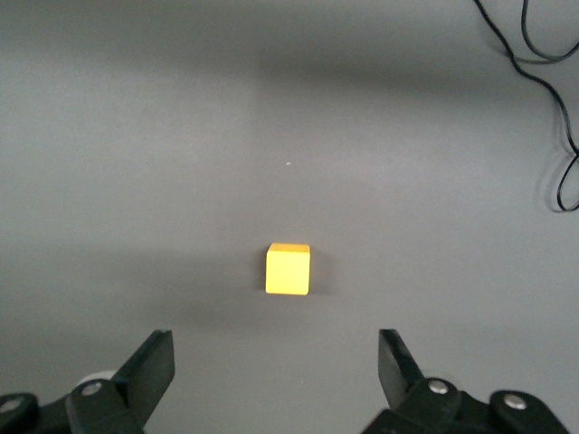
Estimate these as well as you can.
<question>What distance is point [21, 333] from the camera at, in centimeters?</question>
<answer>Depth: 47.5 cm.</answer>
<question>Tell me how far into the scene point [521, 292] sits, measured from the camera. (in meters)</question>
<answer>0.451 m, roughly.</answer>
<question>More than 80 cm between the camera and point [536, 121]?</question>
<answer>no</answer>
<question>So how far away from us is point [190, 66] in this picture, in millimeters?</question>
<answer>428 mm from the camera.</answer>
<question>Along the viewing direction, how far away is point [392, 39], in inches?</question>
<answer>About 16.5 in from the camera.</answer>
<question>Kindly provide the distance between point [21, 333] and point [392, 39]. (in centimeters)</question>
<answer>Around 61.9 cm.</answer>
